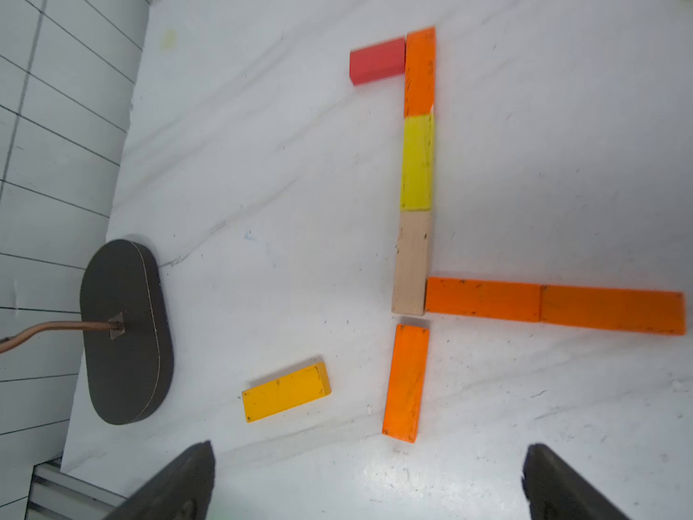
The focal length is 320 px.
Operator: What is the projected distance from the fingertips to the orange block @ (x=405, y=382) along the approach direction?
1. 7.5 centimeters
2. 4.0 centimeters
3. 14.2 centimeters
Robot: 3
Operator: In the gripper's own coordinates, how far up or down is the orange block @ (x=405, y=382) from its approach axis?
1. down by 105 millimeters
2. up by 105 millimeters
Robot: 1
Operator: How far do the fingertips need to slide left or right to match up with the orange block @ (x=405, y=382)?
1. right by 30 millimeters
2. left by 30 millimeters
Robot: 1
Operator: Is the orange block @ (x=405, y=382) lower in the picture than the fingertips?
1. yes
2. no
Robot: 2
